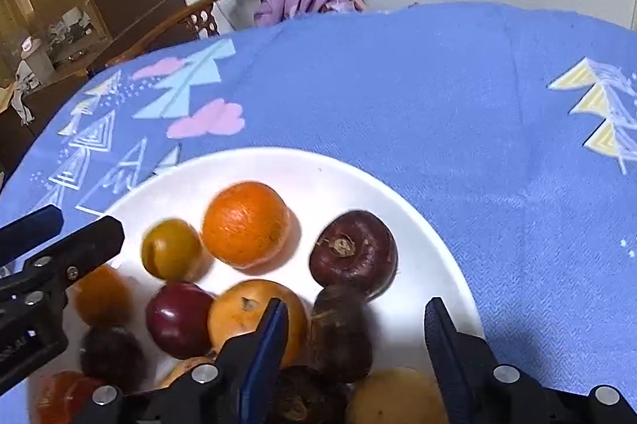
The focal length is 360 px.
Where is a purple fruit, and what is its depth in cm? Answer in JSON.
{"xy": [353, 251], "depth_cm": 16.1}
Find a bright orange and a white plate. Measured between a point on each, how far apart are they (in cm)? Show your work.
Bright orange: pixel (247, 225), depth ≈ 16.0 cm
White plate: pixel (431, 240), depth ≈ 15.2 cm
Gap across the image ≈ 8.4 cm
Depth gap = 16.0 − 15.2 = 0.8 cm
Distance = √(gap across the image² + depth gap²) = √(8.4² + 0.8²) = 8.4 cm
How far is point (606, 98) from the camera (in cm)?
23.2
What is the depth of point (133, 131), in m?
0.308
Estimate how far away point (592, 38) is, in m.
0.290
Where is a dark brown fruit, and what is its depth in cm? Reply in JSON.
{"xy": [342, 331], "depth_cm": 12.6}
